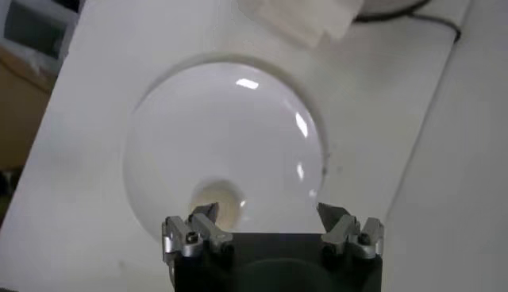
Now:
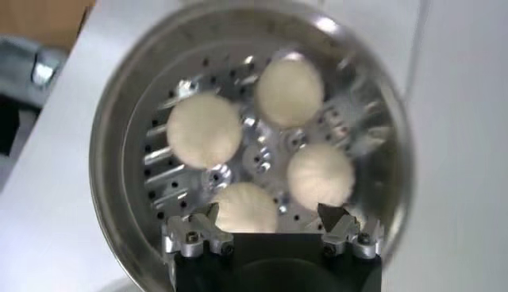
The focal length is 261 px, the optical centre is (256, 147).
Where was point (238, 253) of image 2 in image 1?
on the gripper
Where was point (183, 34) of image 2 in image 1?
out of view
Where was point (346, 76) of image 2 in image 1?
out of view
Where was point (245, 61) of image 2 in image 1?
out of view
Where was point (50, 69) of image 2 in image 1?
out of view
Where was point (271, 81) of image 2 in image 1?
out of view
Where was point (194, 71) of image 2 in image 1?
out of view
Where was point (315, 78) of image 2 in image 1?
out of view
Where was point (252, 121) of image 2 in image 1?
out of view
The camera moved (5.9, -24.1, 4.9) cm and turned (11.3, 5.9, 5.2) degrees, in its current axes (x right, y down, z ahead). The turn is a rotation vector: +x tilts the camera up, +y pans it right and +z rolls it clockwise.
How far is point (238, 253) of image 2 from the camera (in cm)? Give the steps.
In image 1: it moves with the camera, so can't triangulate
Depth ≈ 14.5 cm
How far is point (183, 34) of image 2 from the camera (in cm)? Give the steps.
In image 1: out of view, so can't triangulate
Depth ≈ 24.8 cm
